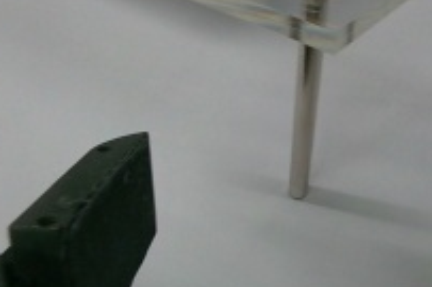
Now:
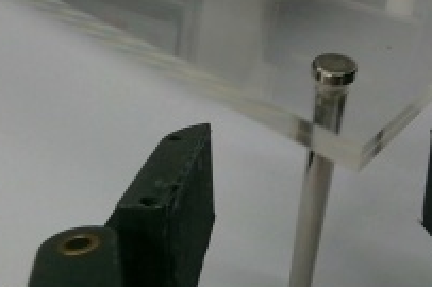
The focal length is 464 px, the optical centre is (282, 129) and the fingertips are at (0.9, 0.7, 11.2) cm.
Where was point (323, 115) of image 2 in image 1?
[310, 16]
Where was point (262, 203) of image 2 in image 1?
[263, 119]
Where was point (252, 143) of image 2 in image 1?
[254, 71]
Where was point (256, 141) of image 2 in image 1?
[258, 69]
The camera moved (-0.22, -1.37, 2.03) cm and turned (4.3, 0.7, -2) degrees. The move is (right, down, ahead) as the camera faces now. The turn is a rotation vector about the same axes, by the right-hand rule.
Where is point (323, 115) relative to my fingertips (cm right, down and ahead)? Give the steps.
Same point in image 1: (310, 16)
Lens distortion: small
Without the rotation = (310, 16) rotated by (-4.3, -0.7, 2) degrees = (307, 53)
Disparity in y = 53 - 115 = -62 px
Pixels from centre = 53 - 129 = -76 px
Depth = (focal length * move down - pixels from centre * move ahead) / disparity = (464 * (-1.37) - (-76) * 2.03) / (-62) = (-635.68 - (-154.28)) / (-62) = -481.4 / (-62) = 7.8 cm
Right of the camera = (x - centre x) * depth / focal length = (323 - 282) * 7.8 / 464 = 0.7 cm
Down from the camera = (y - centre y) * depth / focal length = (115 - 129) * 7.8 / 464 = -0.2 cm
From the fingertips = (right, down, depth) - fingertips = (0.7, -0.2, 7.8) - (0.9, 0.7, 11.2) = (-0.2, -0.9, -3.4) cm
Between the fingers? no
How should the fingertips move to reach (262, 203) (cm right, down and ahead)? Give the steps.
Same point in image 1: (263, 119)
Lens distortion: small
Without the rotation = (263, 119) rotated by (-4.3, -0.7, 2) degrees = (257, 153)
Disparity in y = 153 - 203 = -50 px
Pixels from centre = 153 - 129 = 24 px
Depth = (focal length * move down - pixels from centre * move ahead) / disparity = (464 * (-1.37) - 24 * 2.03) / (-50) = (-635.68 - 48.72) / (-50) = -684.4 / (-50) = 13.7 cm
Right of the camera = (x - centre x) * depth / focal length = (262 - 282) * 13.7 / 464 = -0.6 cm
Down from the camera = (y - centre y) * depth / focal length = (203 - 129) * 13.7 / 464 = 2.2 cm
From the fingertips = (right, down, depth) - fingertips = (-0.6, 2.2, 13.7) - (0.9, 0.7, 11.2) = (-1.5, 1.5, 2.5) cm
Between the fingers? no
